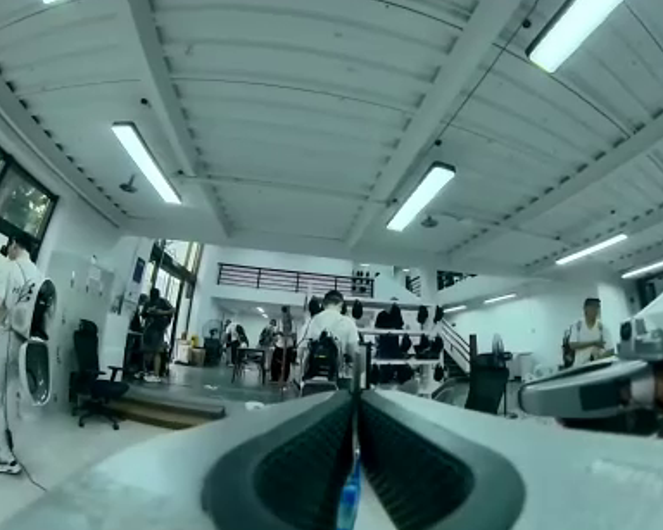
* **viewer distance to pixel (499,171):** 2.13m
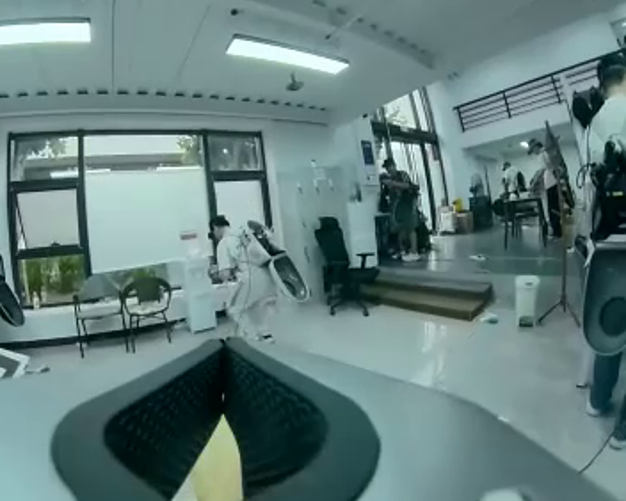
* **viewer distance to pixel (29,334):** 1.75m
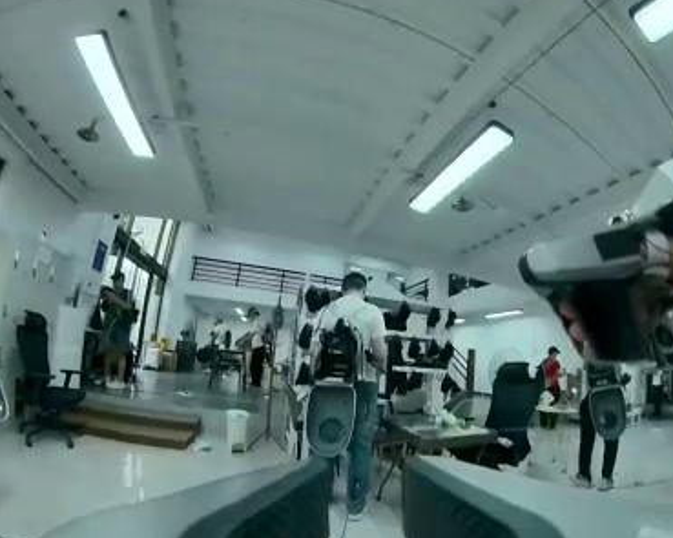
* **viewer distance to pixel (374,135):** 2.17m
